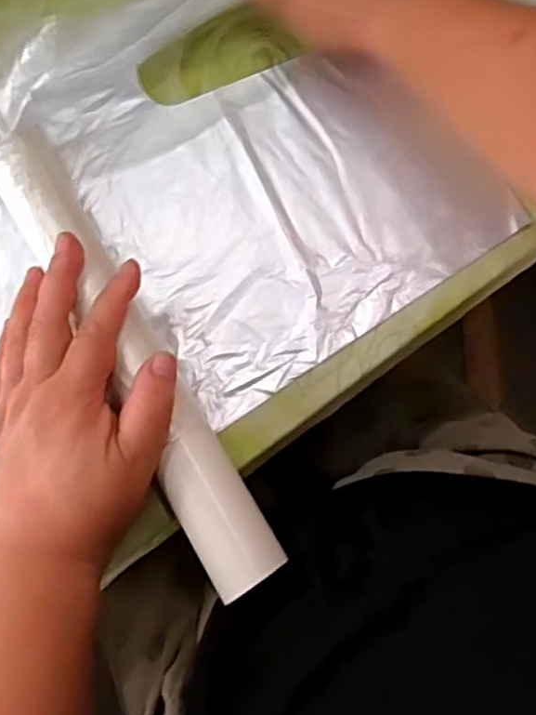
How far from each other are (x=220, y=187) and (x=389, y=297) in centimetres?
13.5

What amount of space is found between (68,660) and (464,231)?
32.2cm

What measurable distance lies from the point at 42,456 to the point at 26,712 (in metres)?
0.110

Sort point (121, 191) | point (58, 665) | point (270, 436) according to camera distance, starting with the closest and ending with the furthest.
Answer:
point (58, 665)
point (270, 436)
point (121, 191)

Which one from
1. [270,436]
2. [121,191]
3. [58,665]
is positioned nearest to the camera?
[58,665]

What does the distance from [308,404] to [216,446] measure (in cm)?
6.3

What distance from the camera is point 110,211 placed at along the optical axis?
431mm

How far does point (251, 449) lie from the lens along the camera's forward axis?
39.3cm

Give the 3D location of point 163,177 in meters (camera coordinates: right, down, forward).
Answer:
(-0.072, -0.125, 0.433)

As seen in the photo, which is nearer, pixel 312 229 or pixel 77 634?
pixel 77 634

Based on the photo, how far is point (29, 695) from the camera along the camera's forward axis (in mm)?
316

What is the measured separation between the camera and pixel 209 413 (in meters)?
0.399

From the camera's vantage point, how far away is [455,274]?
0.402 m

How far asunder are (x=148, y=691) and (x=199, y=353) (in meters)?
0.230

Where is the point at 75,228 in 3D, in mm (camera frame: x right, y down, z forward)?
(-118, -80, 390)

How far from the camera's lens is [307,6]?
0.385 metres

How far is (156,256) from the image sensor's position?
1.391 ft

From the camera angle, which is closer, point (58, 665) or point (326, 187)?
point (58, 665)

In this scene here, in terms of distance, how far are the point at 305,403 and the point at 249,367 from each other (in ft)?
0.133

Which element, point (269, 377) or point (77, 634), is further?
point (269, 377)

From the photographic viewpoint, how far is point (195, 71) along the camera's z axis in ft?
1.458

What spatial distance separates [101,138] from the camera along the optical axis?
1.443 feet

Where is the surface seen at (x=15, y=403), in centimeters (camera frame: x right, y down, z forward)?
(-13.7, 2.4, 35.8)
